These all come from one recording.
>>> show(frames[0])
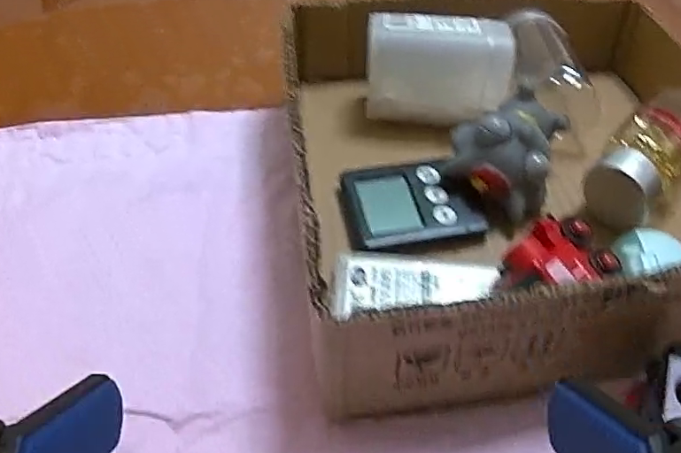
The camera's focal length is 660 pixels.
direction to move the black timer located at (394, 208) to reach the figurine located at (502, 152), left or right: right
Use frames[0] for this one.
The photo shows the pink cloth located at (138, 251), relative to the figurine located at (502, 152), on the left.
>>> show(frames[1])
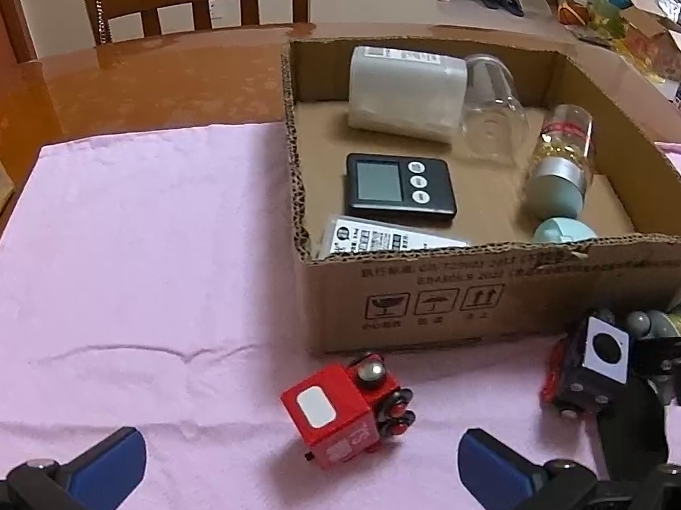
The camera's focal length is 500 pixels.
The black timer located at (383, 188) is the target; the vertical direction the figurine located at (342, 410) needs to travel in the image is up.
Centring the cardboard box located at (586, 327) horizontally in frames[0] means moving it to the left.
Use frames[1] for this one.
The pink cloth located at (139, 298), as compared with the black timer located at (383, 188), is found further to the left in the image.
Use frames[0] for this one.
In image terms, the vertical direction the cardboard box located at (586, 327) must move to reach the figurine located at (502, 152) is up.
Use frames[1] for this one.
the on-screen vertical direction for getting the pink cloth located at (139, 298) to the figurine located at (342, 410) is down
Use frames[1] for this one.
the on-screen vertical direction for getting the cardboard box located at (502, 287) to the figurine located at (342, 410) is down
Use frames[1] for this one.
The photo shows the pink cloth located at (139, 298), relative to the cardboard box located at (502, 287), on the left.
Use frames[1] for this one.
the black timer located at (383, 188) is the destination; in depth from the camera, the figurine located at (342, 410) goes farther
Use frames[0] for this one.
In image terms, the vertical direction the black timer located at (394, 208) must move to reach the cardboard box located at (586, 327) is down.
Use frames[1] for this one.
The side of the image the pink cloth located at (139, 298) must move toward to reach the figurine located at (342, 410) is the right.
